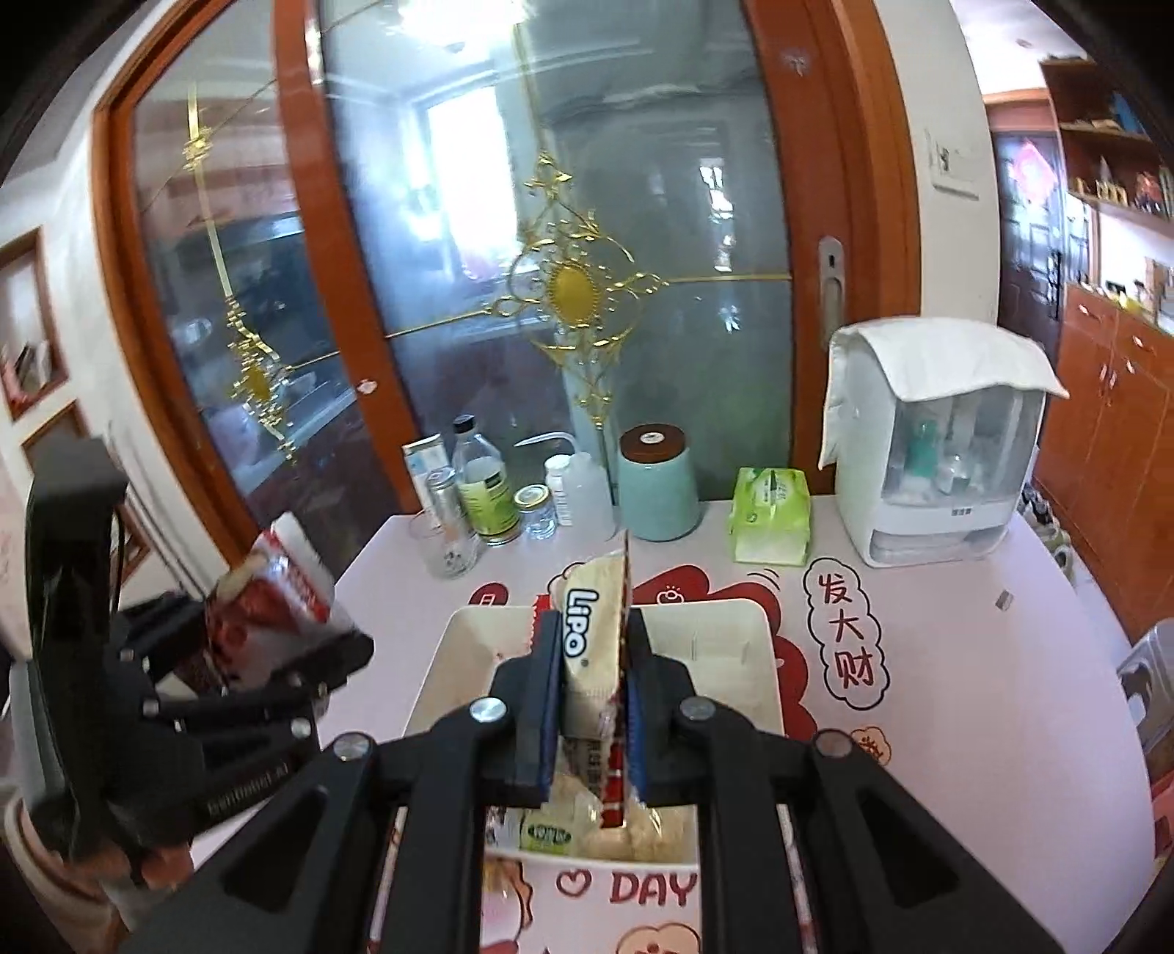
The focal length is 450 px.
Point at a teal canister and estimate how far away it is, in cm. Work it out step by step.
Position in the image: (657, 483)
Edges: (648, 424), (666, 541)
Size in pixels = sqrt((666 - 648)^2 + (541 - 424)^2) = 118 px
Physical size ≈ 16.0 cm
Depth = focal length * physical size / size in pixels = 450 * 16.0 / 118 = 61.0 cm
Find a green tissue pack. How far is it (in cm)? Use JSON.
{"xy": [770, 514], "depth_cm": 51.3}
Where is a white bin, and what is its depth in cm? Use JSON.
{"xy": [740, 660], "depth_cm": 42.8}
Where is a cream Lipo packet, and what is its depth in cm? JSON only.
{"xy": [590, 647], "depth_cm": 9.8}
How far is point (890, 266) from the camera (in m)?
0.42
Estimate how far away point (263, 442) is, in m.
0.86
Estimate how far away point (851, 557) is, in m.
0.51
